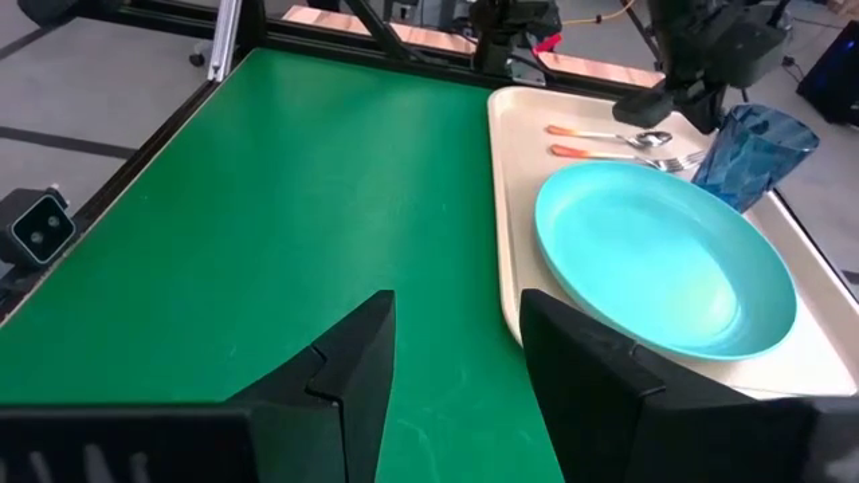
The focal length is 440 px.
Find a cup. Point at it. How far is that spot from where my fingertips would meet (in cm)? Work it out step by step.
Where the fingertips would meet: at (470, 312), depth ≈ 10.9 cm
Cup: at (765, 142), depth ≈ 44.1 cm
Forward = object depth - fingertip depth = 44.1 - 10.9 = 33.2 cm
Right of the fingertips ≈ 33.4 cm
Down from the fingertips ≈ -11.6 cm
Total distance = √(forward² + right² + down²) = √(33.2² + 33.4² + (-11.6)²) = 48.5 cm
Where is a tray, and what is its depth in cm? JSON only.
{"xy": [810, 368], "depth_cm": 38.3}
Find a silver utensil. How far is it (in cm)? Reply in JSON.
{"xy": [648, 140], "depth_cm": 60.1}
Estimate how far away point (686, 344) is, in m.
0.375
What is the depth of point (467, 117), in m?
0.595
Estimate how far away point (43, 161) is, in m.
1.697
